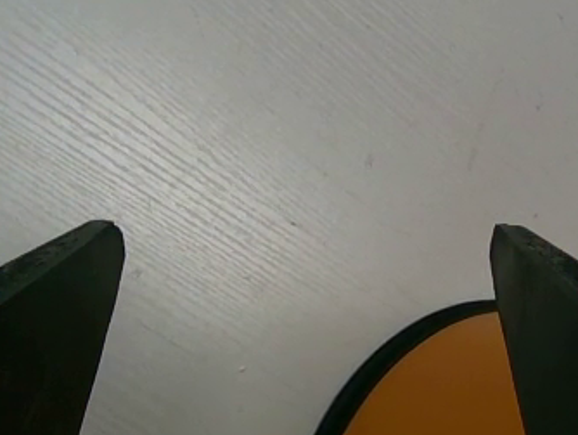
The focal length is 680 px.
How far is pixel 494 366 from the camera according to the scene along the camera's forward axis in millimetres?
326

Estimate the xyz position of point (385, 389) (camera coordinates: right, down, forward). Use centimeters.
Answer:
(4.4, 7.8, 31.7)

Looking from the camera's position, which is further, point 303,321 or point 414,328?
point 414,328

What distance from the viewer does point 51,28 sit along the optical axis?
0.280 m

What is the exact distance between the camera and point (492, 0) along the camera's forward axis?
373 millimetres

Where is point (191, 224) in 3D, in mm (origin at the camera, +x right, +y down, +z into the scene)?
(-42, 3, 302)

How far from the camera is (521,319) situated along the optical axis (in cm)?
12.9

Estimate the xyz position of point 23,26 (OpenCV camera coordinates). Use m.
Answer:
(-0.108, -0.078, 0.276)

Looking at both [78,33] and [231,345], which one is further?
[231,345]

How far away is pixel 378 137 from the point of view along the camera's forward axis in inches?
13.43

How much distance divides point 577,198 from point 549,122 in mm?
49

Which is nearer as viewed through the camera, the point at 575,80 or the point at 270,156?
the point at 270,156

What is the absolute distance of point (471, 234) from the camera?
0.363m

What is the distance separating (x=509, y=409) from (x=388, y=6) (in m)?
0.208

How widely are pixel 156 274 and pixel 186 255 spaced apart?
0.015 m

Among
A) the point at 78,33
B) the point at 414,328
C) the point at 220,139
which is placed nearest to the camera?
the point at 78,33

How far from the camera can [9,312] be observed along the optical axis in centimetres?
10.4

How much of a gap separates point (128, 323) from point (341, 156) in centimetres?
12.5

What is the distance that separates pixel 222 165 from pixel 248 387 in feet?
0.327

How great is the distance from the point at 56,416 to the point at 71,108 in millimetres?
186

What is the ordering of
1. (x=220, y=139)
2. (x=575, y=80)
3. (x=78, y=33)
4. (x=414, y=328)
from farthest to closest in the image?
(x=575, y=80) > (x=414, y=328) > (x=220, y=139) > (x=78, y=33)

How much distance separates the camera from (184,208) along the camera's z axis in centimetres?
30.1

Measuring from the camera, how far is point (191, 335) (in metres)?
0.302
